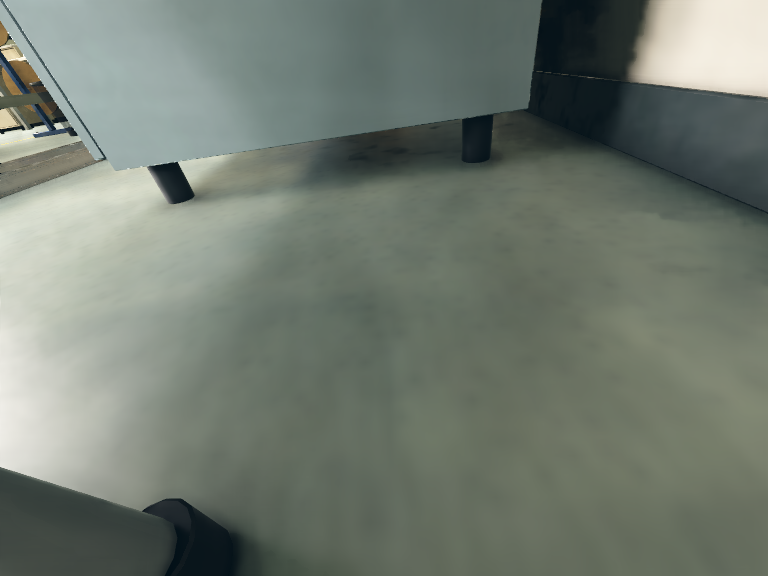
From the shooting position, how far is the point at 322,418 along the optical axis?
14.6cm

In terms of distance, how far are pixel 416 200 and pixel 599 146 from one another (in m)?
0.269

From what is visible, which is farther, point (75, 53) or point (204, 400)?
point (75, 53)

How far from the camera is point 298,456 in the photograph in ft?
0.438

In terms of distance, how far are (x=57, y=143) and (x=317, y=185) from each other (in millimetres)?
2197

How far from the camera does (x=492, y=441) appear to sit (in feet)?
0.418

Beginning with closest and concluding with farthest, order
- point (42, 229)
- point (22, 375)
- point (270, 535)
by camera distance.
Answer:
1. point (270, 535)
2. point (22, 375)
3. point (42, 229)

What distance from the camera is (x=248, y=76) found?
0.344 meters

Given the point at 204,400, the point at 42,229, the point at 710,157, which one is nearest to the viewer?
the point at 204,400

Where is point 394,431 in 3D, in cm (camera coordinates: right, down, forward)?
(0.5, 6.4, 13.6)

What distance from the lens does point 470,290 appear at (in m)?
0.206

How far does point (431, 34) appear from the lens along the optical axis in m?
0.319

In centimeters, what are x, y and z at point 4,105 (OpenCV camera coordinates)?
(-236.5, -113.7, 189.7)

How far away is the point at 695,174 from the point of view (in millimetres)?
280

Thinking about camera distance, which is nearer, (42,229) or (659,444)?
(659,444)

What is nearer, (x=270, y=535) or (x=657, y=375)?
(x=270, y=535)

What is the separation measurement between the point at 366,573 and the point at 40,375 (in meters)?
0.242

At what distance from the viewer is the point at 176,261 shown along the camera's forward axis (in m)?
0.304

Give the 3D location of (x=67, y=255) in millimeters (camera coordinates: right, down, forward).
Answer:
(-371, -38, 356)

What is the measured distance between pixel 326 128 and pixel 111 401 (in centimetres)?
34.1

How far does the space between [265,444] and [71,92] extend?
19.07 inches

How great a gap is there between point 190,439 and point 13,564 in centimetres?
9.8

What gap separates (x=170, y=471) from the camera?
0.136m
